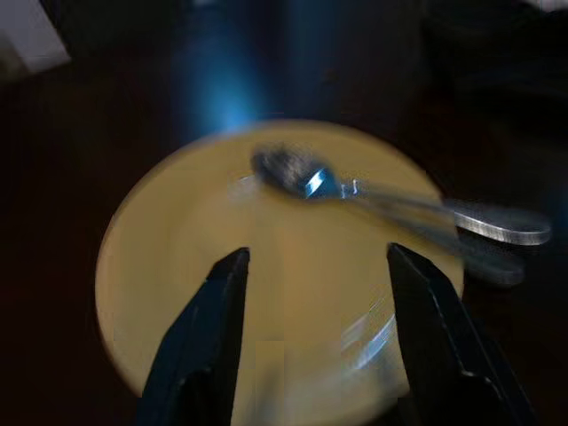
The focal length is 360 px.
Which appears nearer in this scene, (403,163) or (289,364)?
(289,364)

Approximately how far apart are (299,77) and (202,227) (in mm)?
204

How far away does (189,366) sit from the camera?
0.213 feet

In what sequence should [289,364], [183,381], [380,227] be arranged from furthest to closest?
[380,227], [289,364], [183,381]

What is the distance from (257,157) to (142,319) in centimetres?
13.2

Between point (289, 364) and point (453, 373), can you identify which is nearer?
point (453, 373)

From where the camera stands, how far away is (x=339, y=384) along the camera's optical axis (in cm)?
16.0

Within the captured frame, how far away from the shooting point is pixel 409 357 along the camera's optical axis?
0.088 m

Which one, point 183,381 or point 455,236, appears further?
point 455,236

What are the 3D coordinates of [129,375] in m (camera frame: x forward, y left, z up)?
(0.172, 0.076, -0.079)

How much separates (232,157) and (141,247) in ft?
0.293

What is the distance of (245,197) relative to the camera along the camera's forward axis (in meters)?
0.241

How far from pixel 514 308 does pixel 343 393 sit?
0.102 meters

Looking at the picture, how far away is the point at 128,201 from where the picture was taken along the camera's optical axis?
0.803 ft

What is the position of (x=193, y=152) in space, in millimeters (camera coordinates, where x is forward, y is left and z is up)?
(266, 69, 44)

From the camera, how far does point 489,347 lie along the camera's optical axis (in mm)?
68

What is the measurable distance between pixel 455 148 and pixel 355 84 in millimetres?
119

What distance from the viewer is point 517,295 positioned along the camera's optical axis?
7.42 inches

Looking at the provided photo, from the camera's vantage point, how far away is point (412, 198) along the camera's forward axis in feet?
0.727

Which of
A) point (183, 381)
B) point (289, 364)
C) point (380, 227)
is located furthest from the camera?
point (380, 227)

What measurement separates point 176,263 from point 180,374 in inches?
6.15

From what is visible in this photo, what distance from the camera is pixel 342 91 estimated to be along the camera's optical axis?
333mm

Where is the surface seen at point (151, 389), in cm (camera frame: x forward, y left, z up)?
(6.2, 2.4, -3.1)
